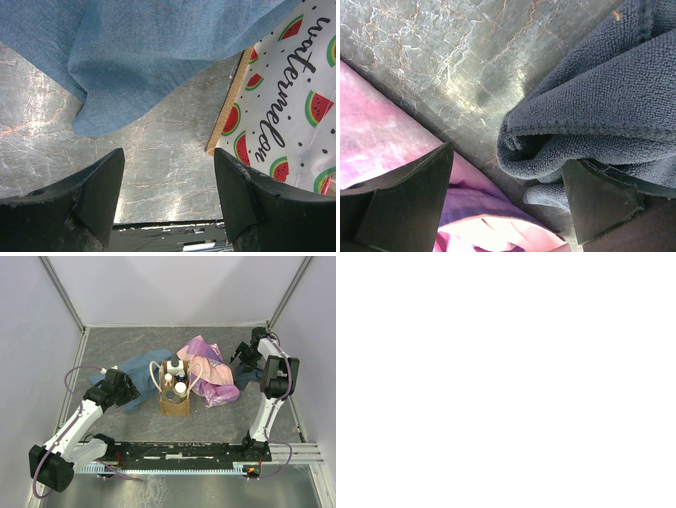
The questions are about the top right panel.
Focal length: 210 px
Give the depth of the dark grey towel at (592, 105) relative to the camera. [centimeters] 9.4 cm
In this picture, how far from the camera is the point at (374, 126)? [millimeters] 161 mm
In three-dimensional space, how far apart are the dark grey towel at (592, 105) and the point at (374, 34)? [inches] 5.7 in
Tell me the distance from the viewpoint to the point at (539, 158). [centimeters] 12.8 cm
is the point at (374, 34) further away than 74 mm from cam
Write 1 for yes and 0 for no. 1
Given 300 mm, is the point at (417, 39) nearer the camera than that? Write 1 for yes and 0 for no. 1
